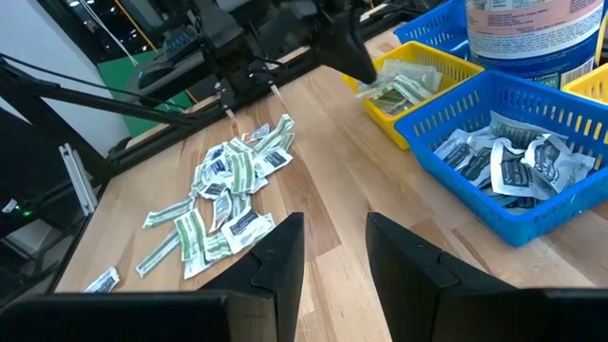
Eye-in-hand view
**Please estimate the fingertips' distance from the blue bin @ (x=497, y=91). Report lengths in cm.**
27.2

**Please estimate the fingertips' distance from the white packet @ (x=562, y=166). Report lengths in cm.**
21.8

